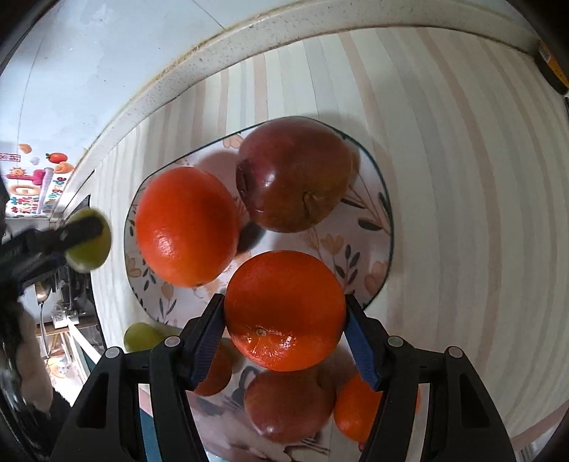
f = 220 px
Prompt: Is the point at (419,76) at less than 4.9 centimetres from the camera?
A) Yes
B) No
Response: B

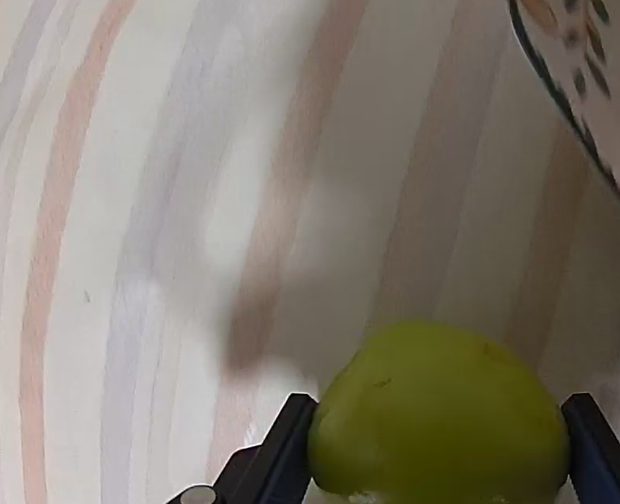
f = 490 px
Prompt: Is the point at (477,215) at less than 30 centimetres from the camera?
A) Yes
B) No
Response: A

